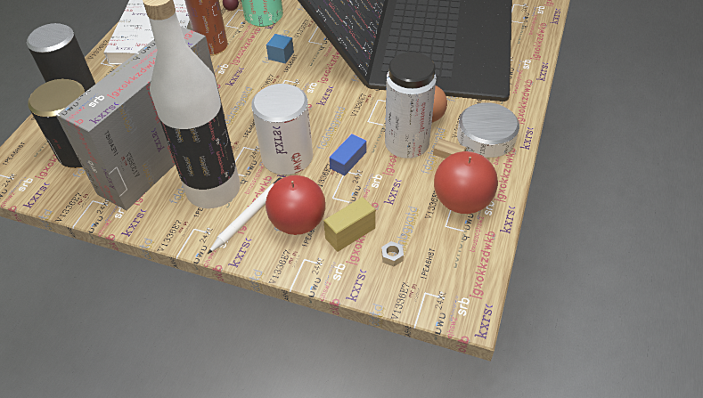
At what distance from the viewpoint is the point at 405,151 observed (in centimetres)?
89.3

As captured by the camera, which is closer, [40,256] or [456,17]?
[456,17]

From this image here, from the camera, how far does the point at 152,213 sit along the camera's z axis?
85.7 cm

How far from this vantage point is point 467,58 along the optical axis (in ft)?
3.382

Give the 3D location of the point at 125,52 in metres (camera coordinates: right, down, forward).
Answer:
(-0.372, -0.242, 1.041)

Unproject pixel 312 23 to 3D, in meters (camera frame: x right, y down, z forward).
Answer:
(-0.069, -0.309, 1.121)

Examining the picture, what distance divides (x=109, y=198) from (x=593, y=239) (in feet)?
3.836

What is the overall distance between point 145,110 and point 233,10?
1.331 feet

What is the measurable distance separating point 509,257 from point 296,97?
1.122 feet

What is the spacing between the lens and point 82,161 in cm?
82.2

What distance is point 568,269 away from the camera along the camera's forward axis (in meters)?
1.518

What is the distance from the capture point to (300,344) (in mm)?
1409

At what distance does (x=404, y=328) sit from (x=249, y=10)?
2.079ft

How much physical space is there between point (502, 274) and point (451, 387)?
2.076 ft

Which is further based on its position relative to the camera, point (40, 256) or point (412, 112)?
point (40, 256)

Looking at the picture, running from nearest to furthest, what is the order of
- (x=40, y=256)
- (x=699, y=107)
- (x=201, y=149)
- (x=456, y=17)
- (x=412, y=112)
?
1. (x=201, y=149)
2. (x=412, y=112)
3. (x=456, y=17)
4. (x=40, y=256)
5. (x=699, y=107)

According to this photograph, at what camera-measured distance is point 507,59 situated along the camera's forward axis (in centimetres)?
102.7

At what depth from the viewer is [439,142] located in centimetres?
90.6

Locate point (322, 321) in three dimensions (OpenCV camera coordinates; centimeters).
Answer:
(-6.7, 27.9, 144.3)

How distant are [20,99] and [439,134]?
60.98 inches

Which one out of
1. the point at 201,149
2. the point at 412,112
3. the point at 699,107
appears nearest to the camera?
the point at 201,149

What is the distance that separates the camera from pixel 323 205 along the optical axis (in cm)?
80.4

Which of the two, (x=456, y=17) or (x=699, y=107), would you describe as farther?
(x=699, y=107)
